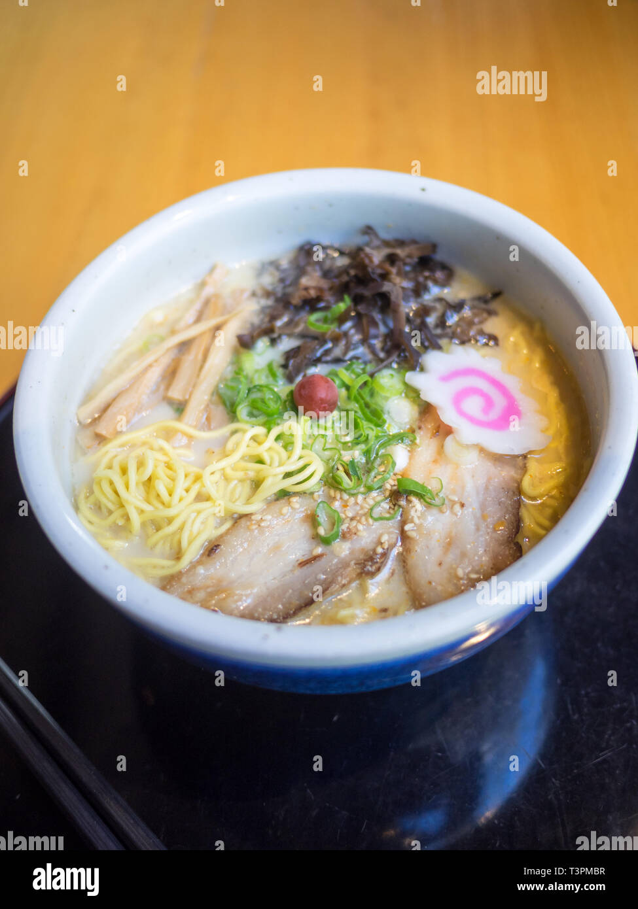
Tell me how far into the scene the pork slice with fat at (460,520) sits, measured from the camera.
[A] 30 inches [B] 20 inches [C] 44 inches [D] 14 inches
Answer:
D
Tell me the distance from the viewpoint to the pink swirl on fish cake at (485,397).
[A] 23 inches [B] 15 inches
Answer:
B
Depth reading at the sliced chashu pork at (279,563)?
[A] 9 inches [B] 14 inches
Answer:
B
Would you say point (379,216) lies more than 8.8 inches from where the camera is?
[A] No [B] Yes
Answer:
B
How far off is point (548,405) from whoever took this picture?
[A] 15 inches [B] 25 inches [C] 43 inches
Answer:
A
